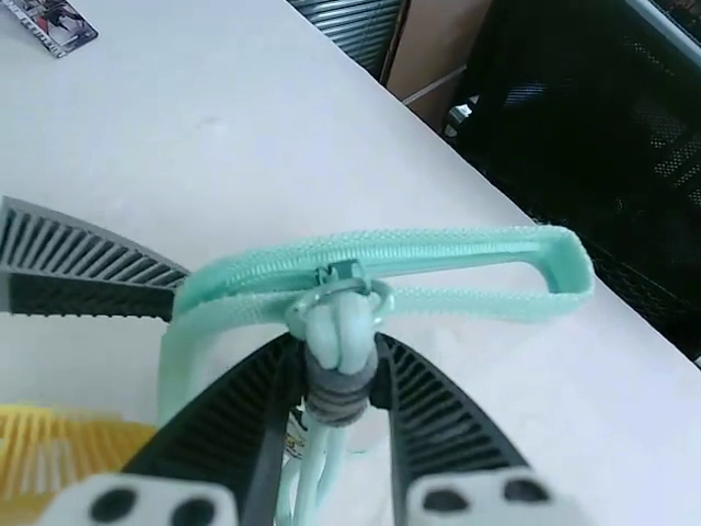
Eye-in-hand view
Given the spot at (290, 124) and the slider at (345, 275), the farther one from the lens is the spot at (290, 124).
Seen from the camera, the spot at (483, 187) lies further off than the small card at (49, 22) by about 9.7 centimeters.
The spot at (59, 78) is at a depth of 41.2 centimeters.
